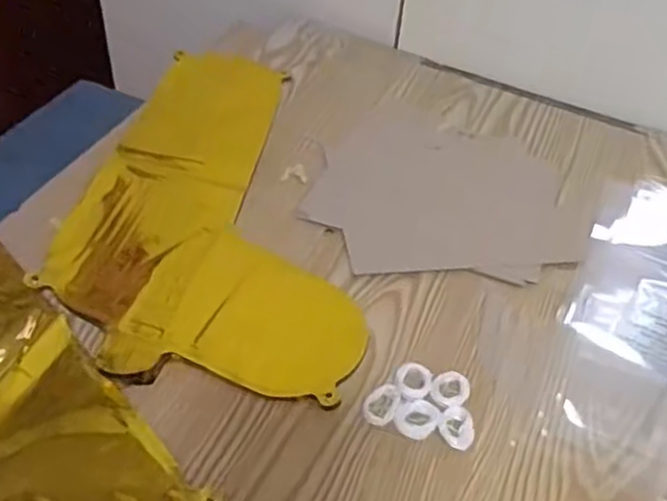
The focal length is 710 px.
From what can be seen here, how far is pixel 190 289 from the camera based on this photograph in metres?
0.53

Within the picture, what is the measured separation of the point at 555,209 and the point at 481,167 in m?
0.08

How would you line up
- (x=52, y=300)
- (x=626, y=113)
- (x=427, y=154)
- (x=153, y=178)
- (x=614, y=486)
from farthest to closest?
(x=626, y=113) → (x=427, y=154) → (x=153, y=178) → (x=52, y=300) → (x=614, y=486)

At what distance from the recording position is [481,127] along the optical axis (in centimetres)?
71.3

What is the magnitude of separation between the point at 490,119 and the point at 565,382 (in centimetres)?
31.9

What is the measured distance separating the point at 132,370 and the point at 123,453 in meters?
0.06

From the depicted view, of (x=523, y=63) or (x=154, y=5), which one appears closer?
(x=523, y=63)

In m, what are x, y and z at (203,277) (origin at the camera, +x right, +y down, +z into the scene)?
(-0.099, 0.021, 0.539)

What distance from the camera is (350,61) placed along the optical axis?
0.78m

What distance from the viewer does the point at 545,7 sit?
735 mm

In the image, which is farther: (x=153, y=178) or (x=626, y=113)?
(x=626, y=113)

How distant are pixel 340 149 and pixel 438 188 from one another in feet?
0.33

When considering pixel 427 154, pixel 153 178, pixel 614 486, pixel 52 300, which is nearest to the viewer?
pixel 614 486

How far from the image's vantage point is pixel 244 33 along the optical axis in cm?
79.6

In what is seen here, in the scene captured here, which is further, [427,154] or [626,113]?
[626,113]

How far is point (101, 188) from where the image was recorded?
0.59m

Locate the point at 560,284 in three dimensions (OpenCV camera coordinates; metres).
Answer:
(0.181, 0.027, 0.564)

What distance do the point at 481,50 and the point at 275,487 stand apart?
54.1 cm

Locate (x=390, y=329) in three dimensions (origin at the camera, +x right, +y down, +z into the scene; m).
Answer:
(0.042, 0.058, 0.517)

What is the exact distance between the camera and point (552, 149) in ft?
2.28

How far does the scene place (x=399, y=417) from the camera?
46.0 centimetres

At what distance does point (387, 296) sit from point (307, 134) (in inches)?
8.29

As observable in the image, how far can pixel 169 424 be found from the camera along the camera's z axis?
0.45m
